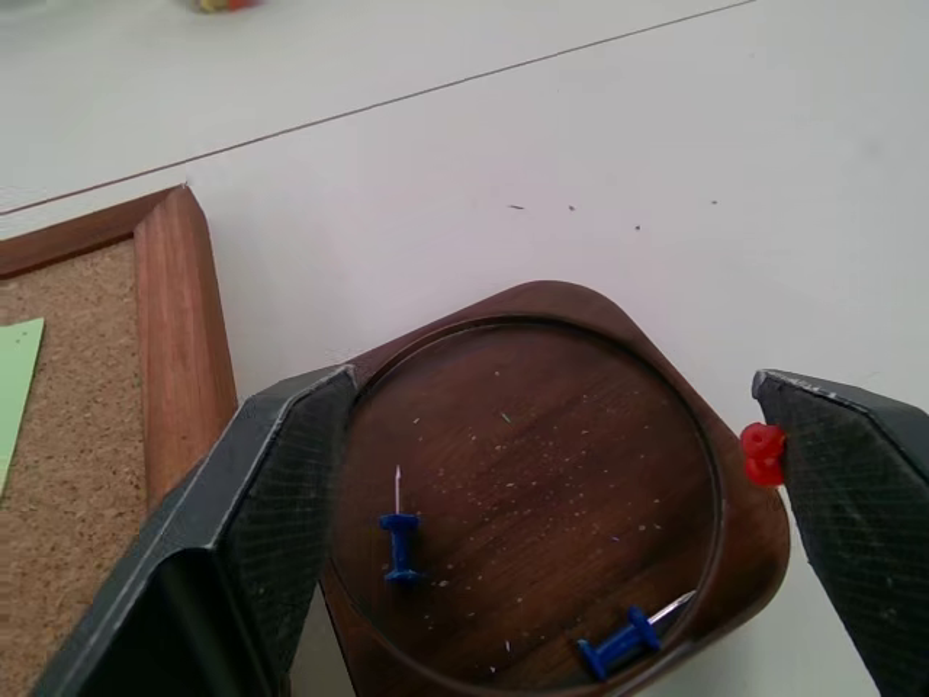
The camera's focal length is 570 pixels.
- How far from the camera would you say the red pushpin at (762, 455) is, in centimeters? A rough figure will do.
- approximately 10 cm
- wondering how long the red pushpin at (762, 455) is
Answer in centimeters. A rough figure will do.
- approximately 1 cm
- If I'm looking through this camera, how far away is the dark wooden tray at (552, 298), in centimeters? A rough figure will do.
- approximately 16 cm
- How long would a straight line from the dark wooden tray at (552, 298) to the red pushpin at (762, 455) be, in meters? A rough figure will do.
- approximately 0.07 m
